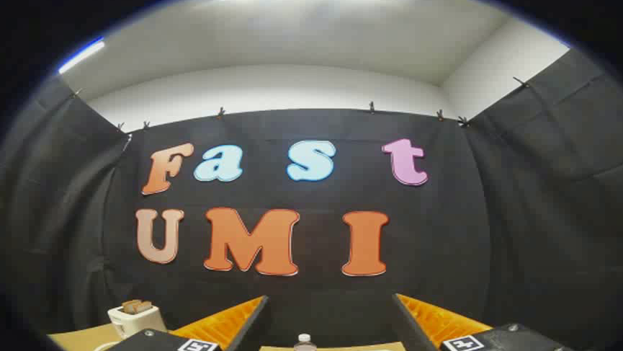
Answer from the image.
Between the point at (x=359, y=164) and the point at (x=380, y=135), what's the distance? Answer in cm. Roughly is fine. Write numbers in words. Twenty-one centimetres
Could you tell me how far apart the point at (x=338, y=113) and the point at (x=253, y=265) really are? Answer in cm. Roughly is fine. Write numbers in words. Eighty-five centimetres
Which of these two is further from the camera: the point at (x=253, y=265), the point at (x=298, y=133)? The point at (x=298, y=133)
